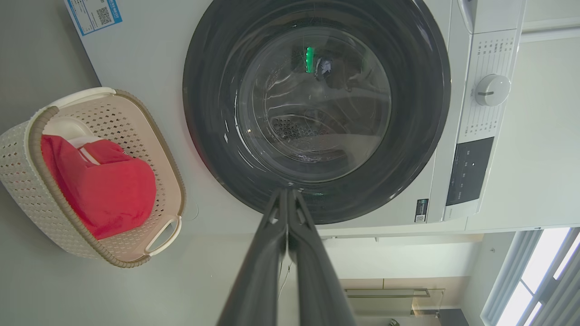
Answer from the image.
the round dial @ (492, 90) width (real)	0.056 meters.
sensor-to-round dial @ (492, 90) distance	0.399 meters.
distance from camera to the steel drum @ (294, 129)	0.476 meters.
